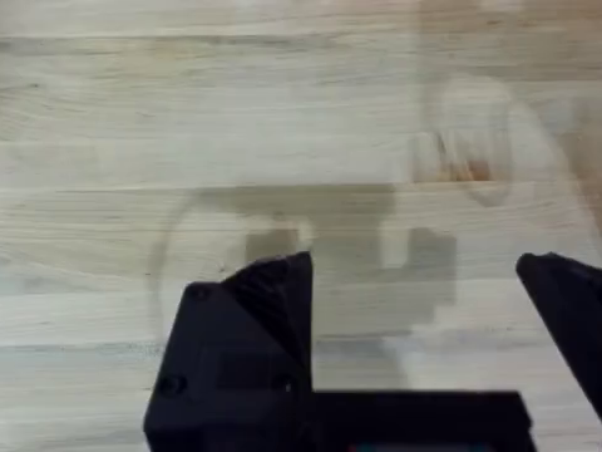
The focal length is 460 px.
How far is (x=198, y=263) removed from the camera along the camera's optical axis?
0.417m

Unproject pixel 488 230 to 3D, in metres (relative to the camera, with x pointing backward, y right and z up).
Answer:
(-0.419, 0.174, -0.004)

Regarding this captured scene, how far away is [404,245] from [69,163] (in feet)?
1.023

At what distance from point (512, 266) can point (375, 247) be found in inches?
5.08

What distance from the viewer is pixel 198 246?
0.417m

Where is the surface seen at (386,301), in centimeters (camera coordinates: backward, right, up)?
(-41.8, 7.9, -7.0)

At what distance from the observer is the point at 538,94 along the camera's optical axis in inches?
16.54

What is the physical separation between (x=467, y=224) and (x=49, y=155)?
0.384 meters

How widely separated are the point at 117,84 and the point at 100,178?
86 millimetres

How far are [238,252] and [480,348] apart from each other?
0.241 meters

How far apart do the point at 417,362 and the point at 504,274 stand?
115 millimetres

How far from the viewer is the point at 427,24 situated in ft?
1.376

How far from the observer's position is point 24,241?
415 mm

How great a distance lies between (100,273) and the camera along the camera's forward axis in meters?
0.416

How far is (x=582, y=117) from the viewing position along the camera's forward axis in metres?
0.421

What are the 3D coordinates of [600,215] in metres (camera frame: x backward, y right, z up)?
(-0.421, 0.280, 0.010)

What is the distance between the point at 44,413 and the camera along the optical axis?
41.5 cm

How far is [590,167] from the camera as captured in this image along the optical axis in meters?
0.421
